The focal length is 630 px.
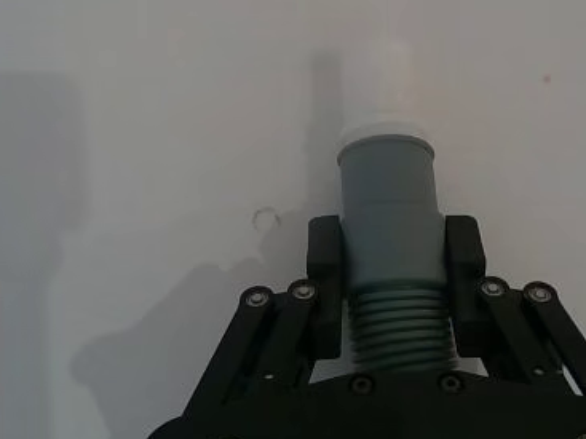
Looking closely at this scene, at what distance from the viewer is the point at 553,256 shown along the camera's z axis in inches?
6.57

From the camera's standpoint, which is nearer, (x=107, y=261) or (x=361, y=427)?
(x=361, y=427)

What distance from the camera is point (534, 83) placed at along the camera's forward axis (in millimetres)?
178

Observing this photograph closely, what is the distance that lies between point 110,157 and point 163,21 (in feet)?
0.147

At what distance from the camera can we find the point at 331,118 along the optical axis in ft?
0.602

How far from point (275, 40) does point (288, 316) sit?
0.288ft

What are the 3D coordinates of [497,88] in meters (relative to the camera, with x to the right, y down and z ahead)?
(0.060, -0.039, 0.178)

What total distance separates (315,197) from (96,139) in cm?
6.4

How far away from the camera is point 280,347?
0.143 m

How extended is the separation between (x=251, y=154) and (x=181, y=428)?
8.6cm

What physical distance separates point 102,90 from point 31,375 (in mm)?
80

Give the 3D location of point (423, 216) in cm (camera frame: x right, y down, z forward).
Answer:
(3.3, -0.1, 15.7)

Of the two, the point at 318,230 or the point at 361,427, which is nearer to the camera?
the point at 361,427

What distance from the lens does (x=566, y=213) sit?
169 millimetres

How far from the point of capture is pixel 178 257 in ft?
0.581

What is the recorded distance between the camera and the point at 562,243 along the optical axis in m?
0.168

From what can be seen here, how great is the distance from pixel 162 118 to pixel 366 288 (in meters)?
0.079

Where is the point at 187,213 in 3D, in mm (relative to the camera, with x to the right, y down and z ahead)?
(-29, -2, 180)

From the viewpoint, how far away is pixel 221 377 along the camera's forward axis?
0.137 m

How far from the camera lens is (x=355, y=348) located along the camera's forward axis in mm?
156
